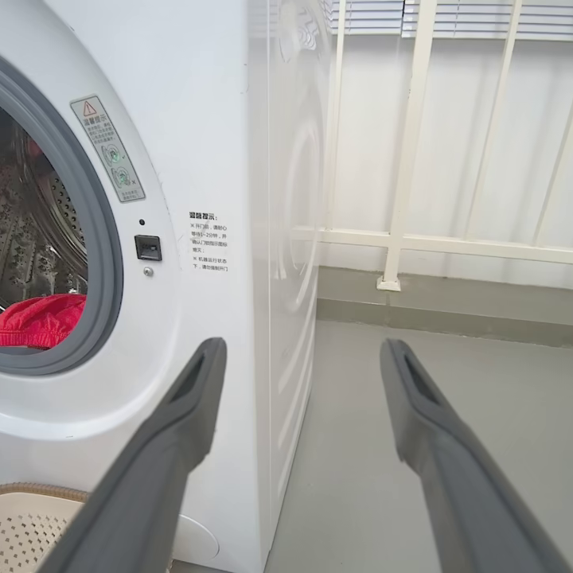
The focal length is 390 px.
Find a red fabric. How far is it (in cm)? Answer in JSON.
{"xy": [38, 321], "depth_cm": 43.3}
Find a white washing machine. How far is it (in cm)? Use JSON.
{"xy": [59, 146], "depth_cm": 31.9}
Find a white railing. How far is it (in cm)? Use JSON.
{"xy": [399, 241], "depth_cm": 126.5}
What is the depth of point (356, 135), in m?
1.214
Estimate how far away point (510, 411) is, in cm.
88.5
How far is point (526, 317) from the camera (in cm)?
114.9
